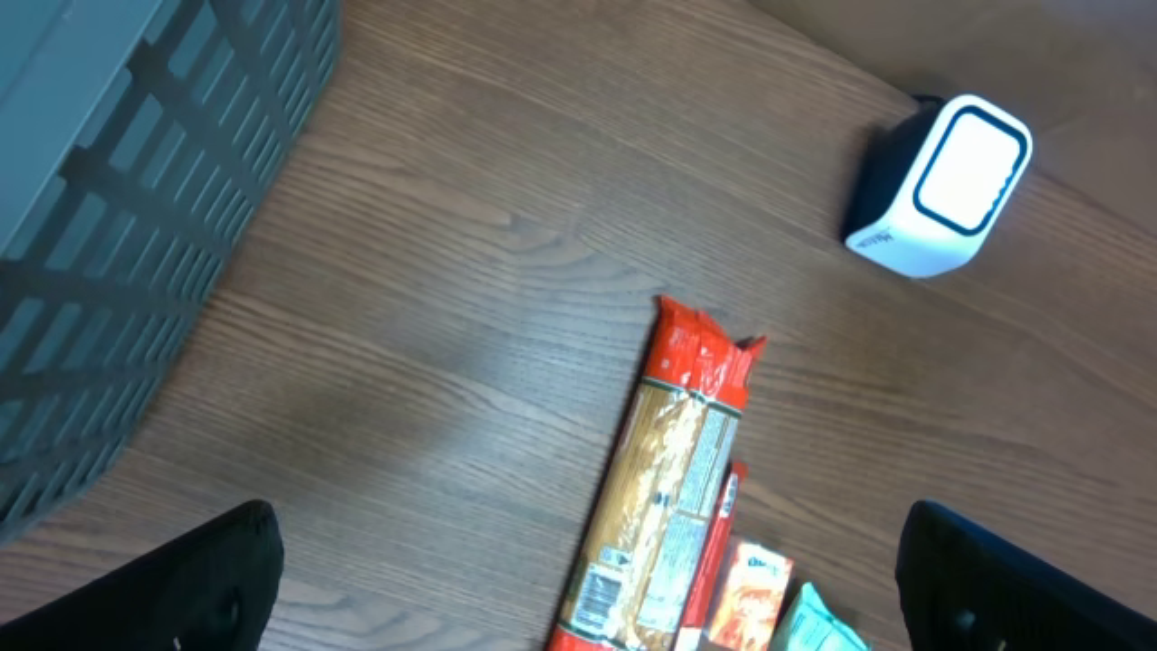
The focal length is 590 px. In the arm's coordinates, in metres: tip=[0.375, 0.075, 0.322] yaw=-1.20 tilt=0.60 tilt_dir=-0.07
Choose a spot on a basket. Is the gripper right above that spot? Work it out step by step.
Basket: at (109, 254)
Spot straight below the gripper: (450, 408)
Error right in the image ≈ -0.131 m
Error up in the image ≈ 0.066 m
Image right, in the arm's axes = (cos(yaw), sin(yaw)) = (cos(-1.20), sin(-1.20)) = (0.362, -0.932)
Image up, in the arm's axes = (-sin(yaw), cos(yaw)) = (0.932, 0.362)
Move = error right · image right + error up · image up = -0.131 · (0.362, -0.932) + 0.066 · (0.932, 0.362) = (0.014, 0.146) m
New position = tip + move = (0.375, 0.075) + (0.014, 0.146) = (0.389, 0.221) m
Length of the move = √(0.014² + 0.146²) = 0.147 m
Lined up (within 0.02 m)? 0.147 ≥ 0.02, so no
